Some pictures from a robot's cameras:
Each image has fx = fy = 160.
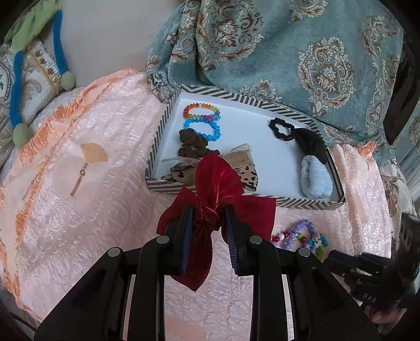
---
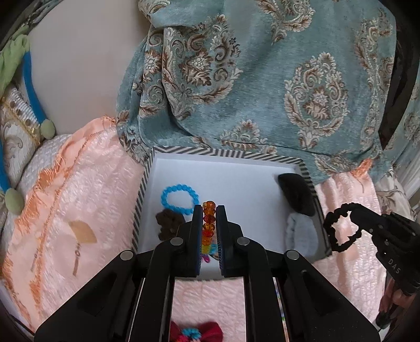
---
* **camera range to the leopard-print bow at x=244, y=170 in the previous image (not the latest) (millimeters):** 223
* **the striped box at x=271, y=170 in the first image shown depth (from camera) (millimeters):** 256
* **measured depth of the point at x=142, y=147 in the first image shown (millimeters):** 226
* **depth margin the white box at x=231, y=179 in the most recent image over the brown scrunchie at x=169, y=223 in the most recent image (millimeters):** 90
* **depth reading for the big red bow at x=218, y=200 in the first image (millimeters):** 117
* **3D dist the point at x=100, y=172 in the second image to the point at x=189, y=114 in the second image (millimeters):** 226
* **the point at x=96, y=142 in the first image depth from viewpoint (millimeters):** 232
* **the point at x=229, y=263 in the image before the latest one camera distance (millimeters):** 164
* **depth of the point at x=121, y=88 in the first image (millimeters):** 315
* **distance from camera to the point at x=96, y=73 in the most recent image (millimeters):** 286
